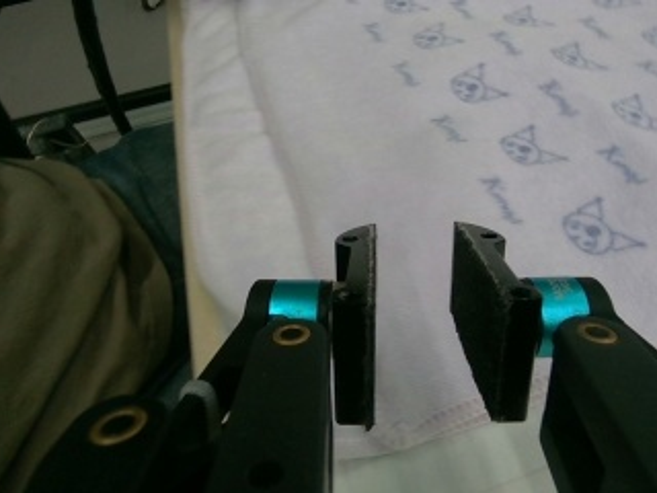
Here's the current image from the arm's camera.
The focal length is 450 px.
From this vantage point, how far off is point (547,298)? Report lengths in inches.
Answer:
3.0in
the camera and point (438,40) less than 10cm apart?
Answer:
no
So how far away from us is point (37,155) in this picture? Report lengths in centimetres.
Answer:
108.4cm
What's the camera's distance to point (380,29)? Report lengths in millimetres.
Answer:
298mm
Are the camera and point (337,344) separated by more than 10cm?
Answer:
no
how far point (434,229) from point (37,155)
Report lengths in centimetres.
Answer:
116.1cm
